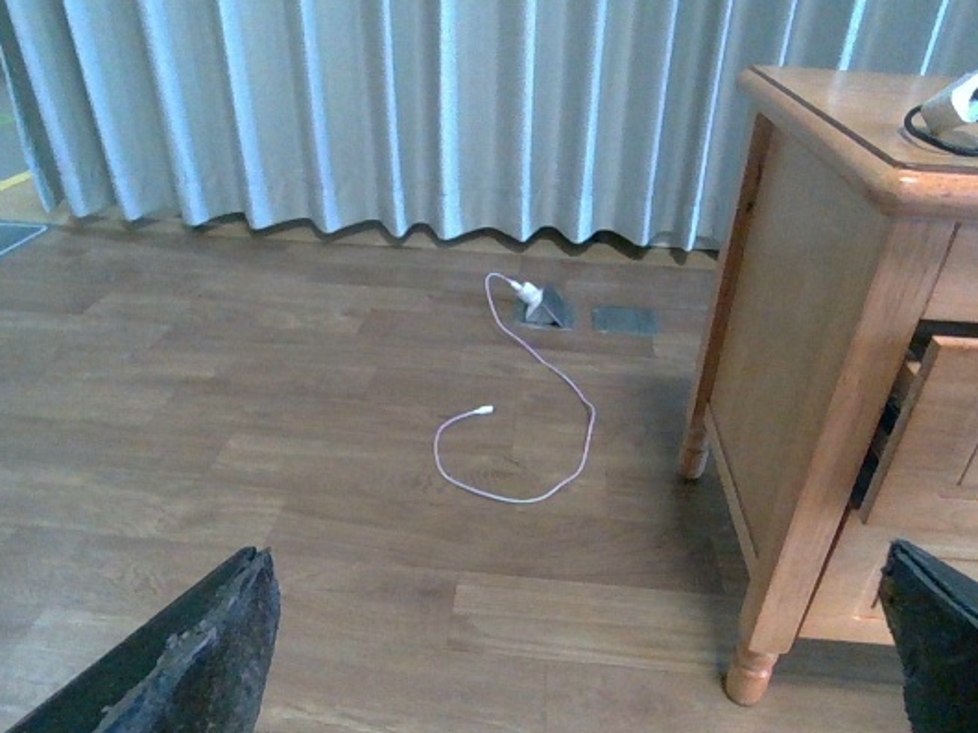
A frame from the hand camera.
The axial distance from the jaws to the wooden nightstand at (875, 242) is 14.4 inches.
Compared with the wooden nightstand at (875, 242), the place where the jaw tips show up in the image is lower.
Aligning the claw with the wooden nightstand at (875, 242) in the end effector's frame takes 8.8 inches right and 2.1 inches down.
